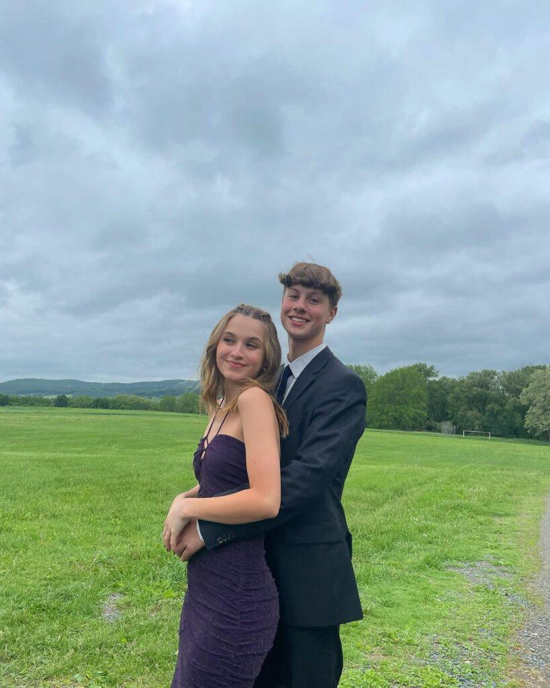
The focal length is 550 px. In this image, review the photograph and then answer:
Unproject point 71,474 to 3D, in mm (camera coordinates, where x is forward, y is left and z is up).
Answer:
(19109, 7017, -4481)

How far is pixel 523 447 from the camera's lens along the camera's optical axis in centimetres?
5403

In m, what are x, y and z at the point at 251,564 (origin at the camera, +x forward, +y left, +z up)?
(2.54, 0.11, -1.01)

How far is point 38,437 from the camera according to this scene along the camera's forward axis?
40250mm

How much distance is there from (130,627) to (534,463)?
33.3 meters

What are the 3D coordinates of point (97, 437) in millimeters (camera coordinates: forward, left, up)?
(40875, 13127, -6910)

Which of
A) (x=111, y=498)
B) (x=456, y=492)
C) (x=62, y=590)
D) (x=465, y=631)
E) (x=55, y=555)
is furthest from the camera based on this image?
(x=456, y=492)

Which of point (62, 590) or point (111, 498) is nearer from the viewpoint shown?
point (62, 590)

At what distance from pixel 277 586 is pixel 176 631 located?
375 centimetres

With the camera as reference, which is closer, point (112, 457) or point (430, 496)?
point (430, 496)

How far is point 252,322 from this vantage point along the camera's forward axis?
2.84m

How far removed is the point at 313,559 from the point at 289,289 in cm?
139

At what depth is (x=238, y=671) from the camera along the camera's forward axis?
2.48 meters

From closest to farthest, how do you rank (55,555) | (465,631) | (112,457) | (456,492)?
(465,631)
(55,555)
(456,492)
(112,457)

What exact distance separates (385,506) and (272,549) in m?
13.5

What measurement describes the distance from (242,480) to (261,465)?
187 millimetres

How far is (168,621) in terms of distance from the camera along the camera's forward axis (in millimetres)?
6133

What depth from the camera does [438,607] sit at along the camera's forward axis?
6719mm

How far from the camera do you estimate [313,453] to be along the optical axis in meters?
2.55

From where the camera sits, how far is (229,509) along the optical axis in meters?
2.41

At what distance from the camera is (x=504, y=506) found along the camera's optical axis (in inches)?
587

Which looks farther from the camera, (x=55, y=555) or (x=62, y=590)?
(x=55, y=555)

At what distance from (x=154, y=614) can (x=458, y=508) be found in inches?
404
